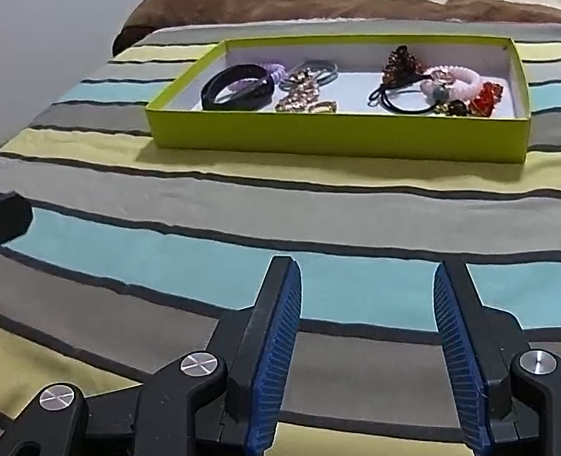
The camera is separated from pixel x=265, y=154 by 33.7 cm.
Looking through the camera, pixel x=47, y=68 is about 147.3 cm away.
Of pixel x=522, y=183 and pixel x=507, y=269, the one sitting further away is pixel x=522, y=183.
